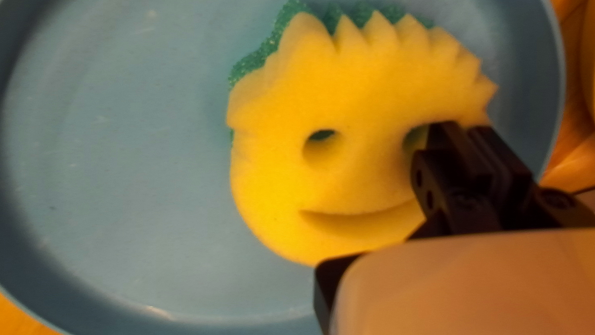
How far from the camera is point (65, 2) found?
0.133m

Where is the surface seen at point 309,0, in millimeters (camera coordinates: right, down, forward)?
(4, -61, 151)

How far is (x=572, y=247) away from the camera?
0.254 feet

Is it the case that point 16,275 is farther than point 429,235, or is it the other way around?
point 16,275

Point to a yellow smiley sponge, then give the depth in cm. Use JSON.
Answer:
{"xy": [361, 94], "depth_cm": 13.5}

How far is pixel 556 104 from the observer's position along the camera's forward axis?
17.7cm

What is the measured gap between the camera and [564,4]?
0.177 metres

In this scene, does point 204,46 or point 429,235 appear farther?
point 204,46

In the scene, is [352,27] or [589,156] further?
[589,156]

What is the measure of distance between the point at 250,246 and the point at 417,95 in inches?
4.94

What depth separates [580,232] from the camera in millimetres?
81

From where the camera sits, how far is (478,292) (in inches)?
2.75

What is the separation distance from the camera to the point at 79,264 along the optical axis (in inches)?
8.04

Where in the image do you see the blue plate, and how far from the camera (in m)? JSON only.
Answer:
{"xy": [109, 141], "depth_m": 0.169}

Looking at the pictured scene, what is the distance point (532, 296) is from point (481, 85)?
9.2cm

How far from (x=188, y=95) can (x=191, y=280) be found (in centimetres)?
11.2

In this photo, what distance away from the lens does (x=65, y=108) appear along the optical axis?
15.6cm

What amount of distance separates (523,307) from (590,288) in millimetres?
13

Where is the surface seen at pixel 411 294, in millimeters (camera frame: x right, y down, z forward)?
(19, 21, 70)
